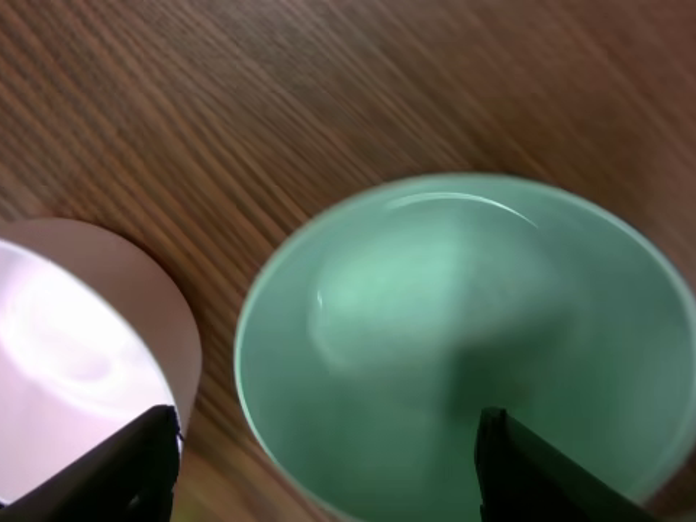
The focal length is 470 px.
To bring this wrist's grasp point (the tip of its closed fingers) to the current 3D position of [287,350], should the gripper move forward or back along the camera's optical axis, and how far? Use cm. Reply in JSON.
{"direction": "forward", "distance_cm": 6.6}

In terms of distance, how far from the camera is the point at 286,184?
0.525 feet

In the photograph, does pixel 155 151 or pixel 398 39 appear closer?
pixel 398 39

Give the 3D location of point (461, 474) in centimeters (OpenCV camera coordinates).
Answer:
(4.0, 7.6, 16.8)

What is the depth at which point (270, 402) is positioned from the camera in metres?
0.151

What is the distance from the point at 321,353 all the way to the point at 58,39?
0.460 feet

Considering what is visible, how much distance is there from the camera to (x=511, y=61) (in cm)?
13.7

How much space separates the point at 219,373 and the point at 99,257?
0.234 ft

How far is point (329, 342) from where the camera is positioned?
179 mm

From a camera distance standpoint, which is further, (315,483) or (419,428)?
(419,428)

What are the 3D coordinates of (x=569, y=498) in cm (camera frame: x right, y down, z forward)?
(2.8, 3.1, 6.1)

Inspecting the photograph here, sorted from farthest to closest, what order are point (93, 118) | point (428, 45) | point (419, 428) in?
point (419, 428), point (93, 118), point (428, 45)

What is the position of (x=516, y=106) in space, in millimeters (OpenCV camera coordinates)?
(50, -46, 142)

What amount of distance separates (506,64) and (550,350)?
0.095 m

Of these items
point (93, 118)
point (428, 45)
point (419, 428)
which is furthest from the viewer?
point (419, 428)

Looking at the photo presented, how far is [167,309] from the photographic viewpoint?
0.531 ft

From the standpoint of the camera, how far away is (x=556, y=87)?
0.139m

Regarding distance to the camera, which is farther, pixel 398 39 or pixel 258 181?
pixel 258 181

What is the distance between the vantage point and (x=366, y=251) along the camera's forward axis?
163 mm

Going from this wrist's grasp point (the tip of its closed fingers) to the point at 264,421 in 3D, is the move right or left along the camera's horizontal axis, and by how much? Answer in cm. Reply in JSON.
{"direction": "left", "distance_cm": 2.2}

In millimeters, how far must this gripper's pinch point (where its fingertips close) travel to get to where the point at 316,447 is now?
71

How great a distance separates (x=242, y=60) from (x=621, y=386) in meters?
0.152

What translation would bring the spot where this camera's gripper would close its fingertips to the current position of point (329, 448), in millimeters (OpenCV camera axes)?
(-2, 31, 68)

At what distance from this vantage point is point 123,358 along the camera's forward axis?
0.197 m

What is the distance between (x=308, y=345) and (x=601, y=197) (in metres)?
0.109

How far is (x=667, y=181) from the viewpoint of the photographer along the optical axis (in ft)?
0.475

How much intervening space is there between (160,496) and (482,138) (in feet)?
0.417
